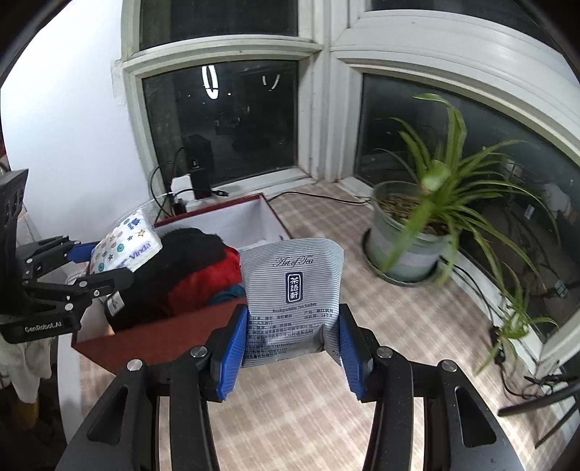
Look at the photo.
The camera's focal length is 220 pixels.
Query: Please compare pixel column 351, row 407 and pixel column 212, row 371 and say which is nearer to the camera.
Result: pixel column 212, row 371
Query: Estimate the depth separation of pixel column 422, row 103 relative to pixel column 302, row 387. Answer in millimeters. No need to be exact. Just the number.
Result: 68
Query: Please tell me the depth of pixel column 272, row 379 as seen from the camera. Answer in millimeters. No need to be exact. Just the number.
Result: 235
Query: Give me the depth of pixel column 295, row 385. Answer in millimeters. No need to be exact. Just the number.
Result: 230
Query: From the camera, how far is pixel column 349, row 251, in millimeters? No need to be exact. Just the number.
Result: 390
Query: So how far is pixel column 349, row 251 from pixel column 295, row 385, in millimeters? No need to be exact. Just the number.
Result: 245
